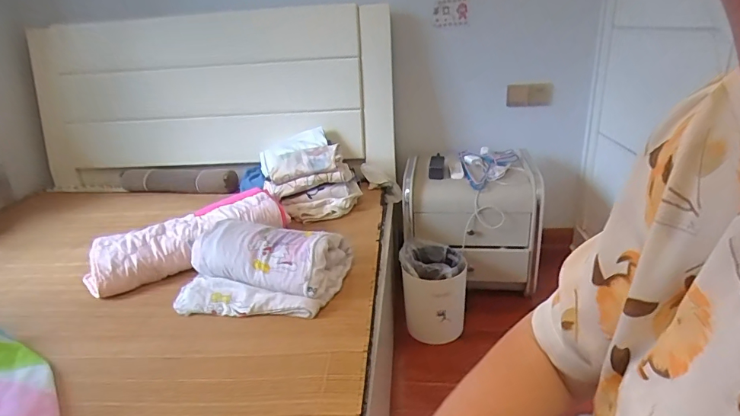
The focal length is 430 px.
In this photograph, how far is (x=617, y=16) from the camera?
157.3 cm

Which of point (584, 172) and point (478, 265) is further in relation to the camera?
point (584, 172)

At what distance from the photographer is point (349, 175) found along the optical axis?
5.059 feet

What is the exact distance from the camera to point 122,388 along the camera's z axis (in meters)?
0.804

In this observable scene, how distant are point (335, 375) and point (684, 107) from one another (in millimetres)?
682

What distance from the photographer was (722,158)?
0.229 m

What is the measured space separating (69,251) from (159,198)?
420 millimetres

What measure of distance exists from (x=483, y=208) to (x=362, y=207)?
427 mm

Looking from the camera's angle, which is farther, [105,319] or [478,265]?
[478,265]

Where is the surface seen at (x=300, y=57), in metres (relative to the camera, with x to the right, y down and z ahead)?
(-0.277, -0.598, 1.729)

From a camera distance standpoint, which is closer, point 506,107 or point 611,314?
point 611,314

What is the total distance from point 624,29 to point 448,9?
645 mm

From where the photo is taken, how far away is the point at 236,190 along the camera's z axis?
1741 mm

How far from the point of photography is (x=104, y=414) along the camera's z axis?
0.751 meters

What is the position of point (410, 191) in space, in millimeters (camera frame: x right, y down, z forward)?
(147, -59, 1570)

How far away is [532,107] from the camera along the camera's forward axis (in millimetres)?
1828

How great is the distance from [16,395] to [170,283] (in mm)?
424

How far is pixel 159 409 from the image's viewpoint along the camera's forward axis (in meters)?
0.749

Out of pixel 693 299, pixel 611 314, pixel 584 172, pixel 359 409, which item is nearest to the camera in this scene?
pixel 693 299

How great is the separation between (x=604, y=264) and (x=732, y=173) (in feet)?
0.328

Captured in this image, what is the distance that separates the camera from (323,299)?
0.980 meters

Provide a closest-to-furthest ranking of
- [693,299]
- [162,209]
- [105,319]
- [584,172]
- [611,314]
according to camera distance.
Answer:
[693,299] → [611,314] → [105,319] → [162,209] → [584,172]

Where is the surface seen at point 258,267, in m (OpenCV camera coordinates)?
(-0.256, 0.135, 0.996)
